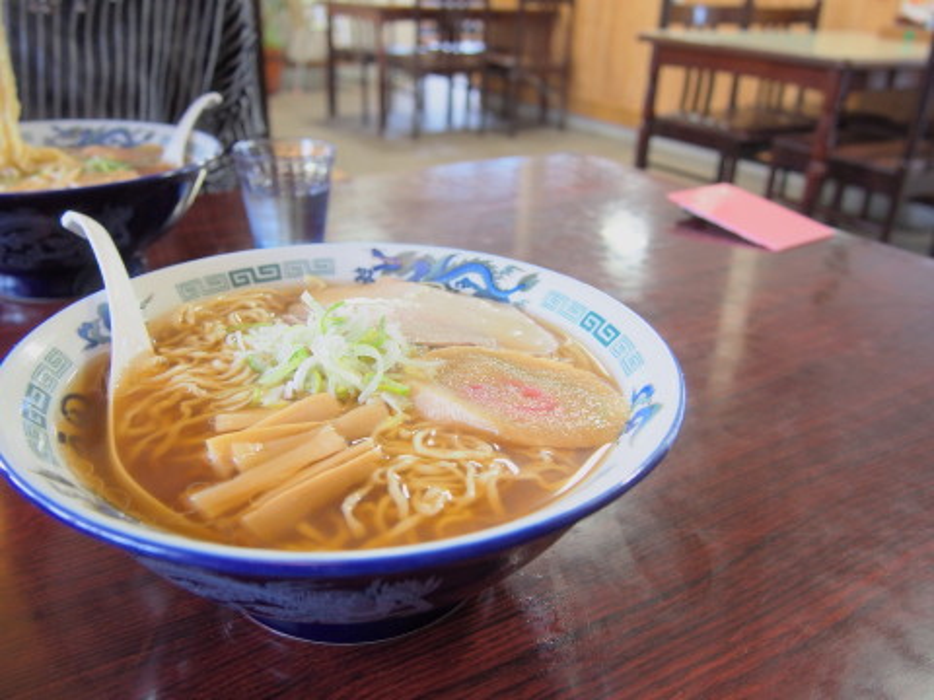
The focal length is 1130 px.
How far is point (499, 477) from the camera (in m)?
0.38
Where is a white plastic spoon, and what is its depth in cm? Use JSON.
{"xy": [121, 345], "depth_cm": 41.7}
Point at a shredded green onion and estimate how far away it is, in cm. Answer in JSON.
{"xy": [329, 354], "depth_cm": 40.4}
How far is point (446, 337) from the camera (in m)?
0.45
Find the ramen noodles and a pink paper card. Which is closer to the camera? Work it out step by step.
Ramen noodles: pixel (347, 419), depth: about 38.9 cm
Pink paper card: pixel (750, 216), depth: about 68.2 cm
Comparison: 38.9 < 68.2
Closer to the camera: ramen noodles
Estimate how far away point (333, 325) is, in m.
0.41
